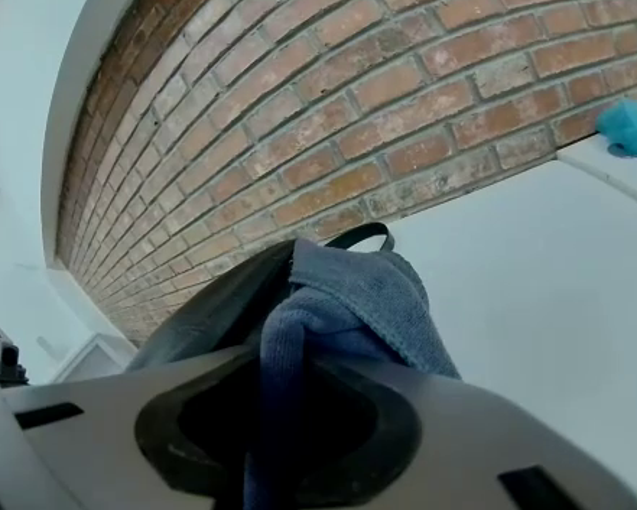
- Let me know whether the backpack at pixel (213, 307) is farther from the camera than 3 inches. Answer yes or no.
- yes
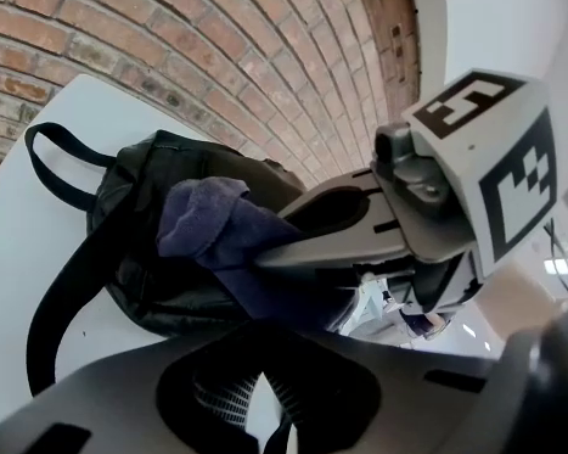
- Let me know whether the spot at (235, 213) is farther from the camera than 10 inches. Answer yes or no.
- no
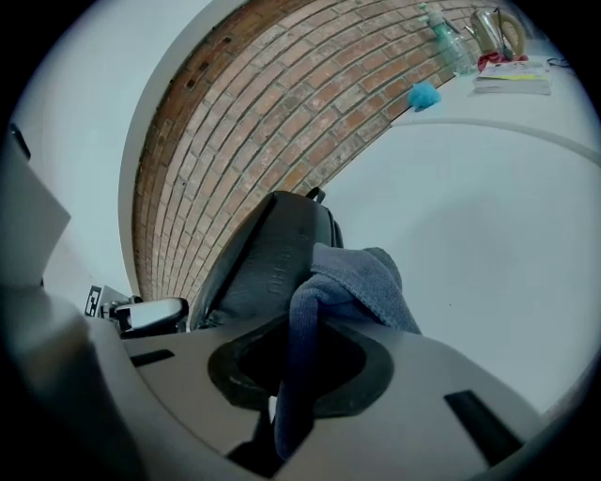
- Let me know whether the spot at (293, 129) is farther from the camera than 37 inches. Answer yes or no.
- no
